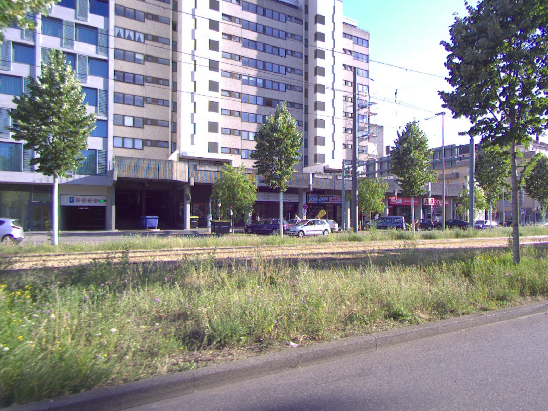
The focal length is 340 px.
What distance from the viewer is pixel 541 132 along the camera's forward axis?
7218mm

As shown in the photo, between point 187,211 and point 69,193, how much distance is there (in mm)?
11408

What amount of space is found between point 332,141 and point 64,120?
4780cm

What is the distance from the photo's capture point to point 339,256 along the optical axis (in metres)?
10.3

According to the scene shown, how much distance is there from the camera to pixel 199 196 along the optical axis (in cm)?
4239

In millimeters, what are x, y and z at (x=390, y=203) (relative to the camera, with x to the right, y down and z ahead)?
(19878, -384, 57362)

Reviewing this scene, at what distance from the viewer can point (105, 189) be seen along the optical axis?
3404 cm

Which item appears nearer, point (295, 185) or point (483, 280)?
point (483, 280)

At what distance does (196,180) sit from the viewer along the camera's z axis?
4043 cm

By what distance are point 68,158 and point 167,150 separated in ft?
114

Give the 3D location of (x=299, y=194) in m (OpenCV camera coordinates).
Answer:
(3.22, -1.37, 43.34)

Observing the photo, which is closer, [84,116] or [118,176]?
[84,116]

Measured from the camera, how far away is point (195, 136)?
150ft

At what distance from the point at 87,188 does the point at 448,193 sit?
5267 cm

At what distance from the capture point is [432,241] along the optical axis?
1665 cm

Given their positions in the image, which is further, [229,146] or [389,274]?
[229,146]

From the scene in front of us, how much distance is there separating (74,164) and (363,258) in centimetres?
1146

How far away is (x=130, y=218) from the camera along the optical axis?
42.4 m

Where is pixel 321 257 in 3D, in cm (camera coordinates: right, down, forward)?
(127, 132, 897)

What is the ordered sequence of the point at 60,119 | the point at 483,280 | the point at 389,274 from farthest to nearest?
the point at 60,119
the point at 389,274
the point at 483,280

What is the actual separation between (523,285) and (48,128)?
14513 millimetres

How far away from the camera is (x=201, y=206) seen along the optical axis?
42548mm

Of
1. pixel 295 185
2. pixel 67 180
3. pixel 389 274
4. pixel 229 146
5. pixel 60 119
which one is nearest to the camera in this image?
pixel 389 274
